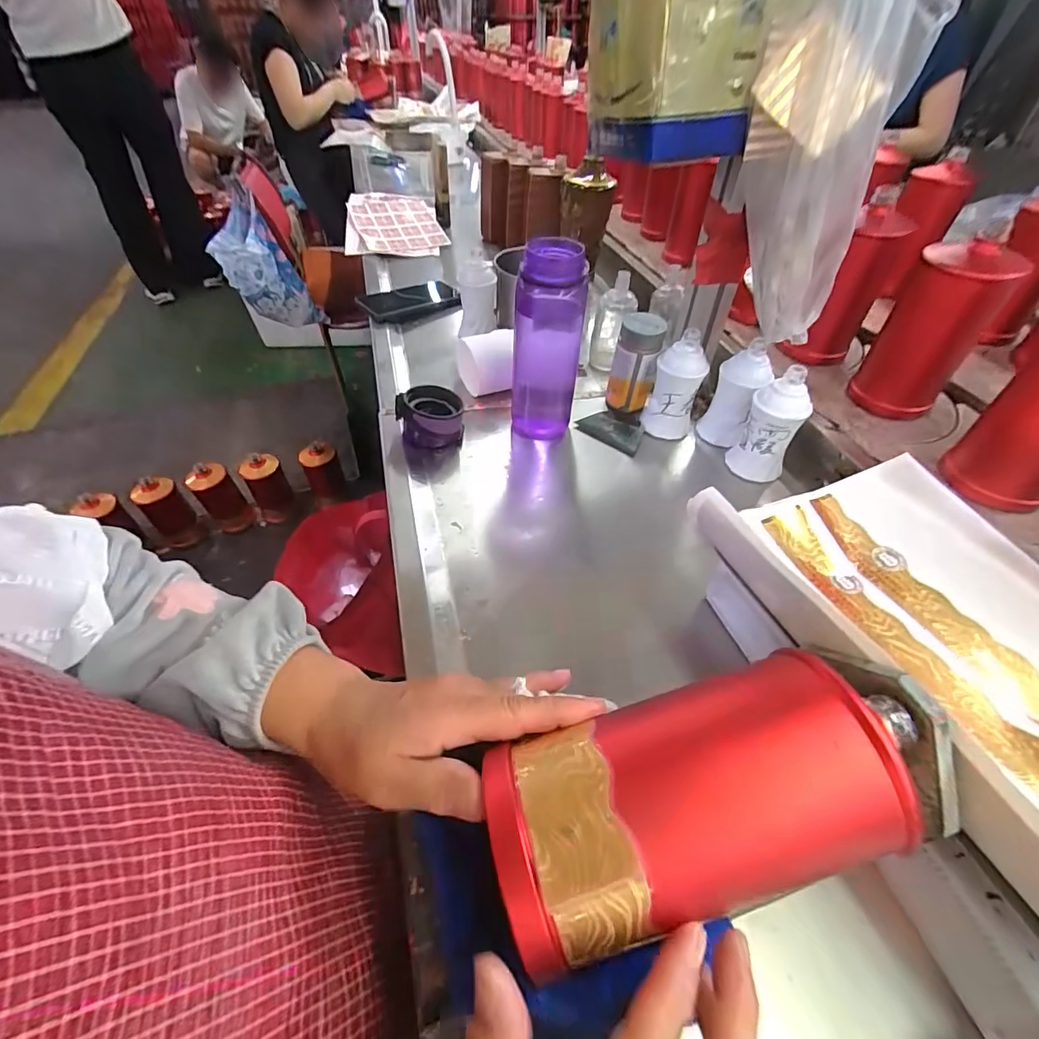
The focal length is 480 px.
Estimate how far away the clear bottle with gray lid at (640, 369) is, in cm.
58.2
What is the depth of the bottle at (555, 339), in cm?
51.9
